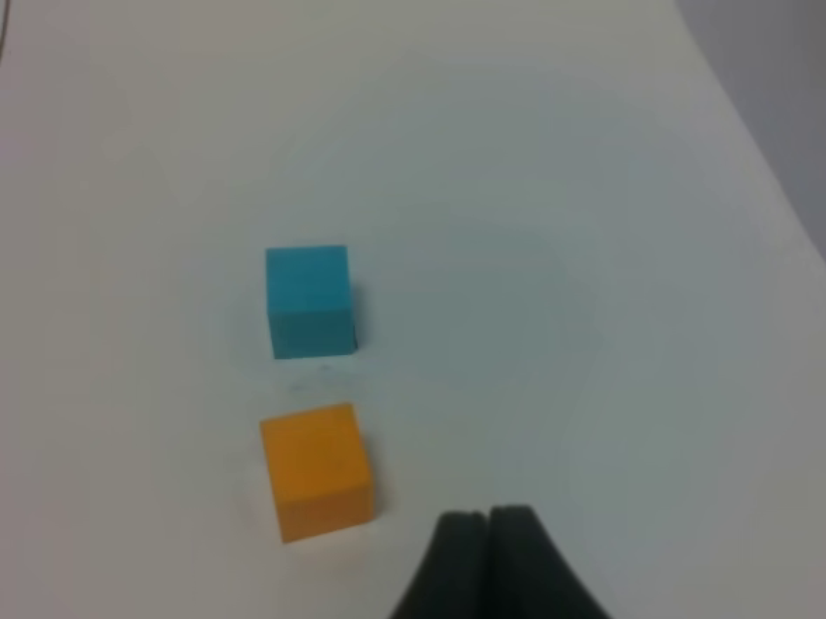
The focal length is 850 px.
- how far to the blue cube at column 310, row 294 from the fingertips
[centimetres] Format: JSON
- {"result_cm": 30.7}
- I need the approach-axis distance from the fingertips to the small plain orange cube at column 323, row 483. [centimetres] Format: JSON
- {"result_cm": 20.3}
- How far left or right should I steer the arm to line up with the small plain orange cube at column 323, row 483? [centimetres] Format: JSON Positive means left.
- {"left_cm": 4.9}
